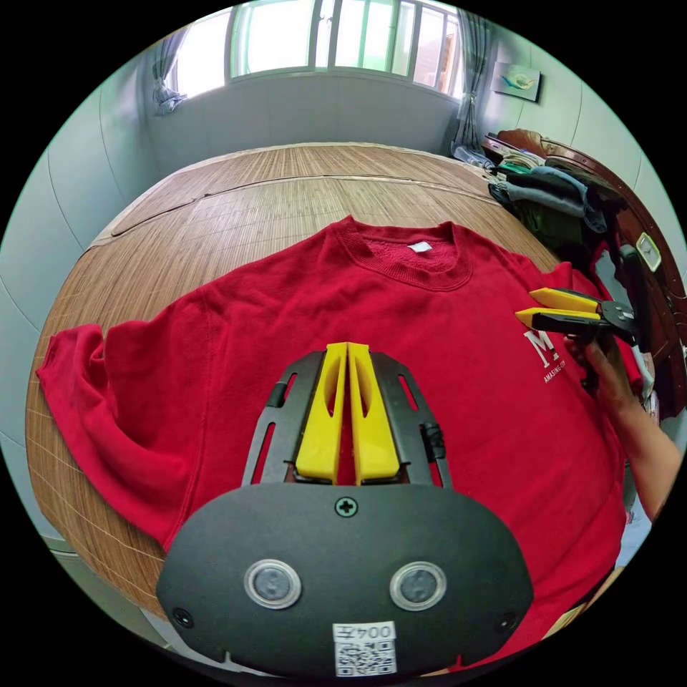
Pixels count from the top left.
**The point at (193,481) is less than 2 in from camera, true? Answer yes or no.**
no

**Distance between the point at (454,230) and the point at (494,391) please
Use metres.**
~0.269 m

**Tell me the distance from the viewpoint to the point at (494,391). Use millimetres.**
~163 mm

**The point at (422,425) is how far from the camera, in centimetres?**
~7.6 cm

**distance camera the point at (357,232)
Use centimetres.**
~23.9 cm

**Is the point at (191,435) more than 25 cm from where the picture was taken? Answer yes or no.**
no

